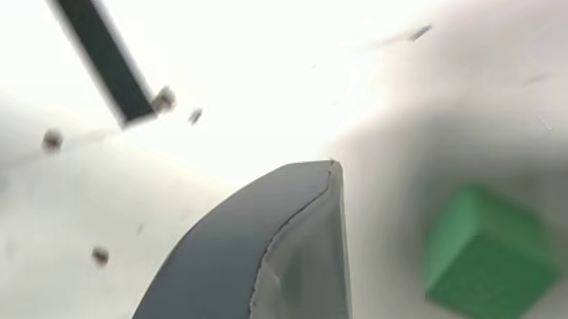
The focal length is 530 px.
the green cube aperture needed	5.5 centimetres.
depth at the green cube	19.9 centimetres.
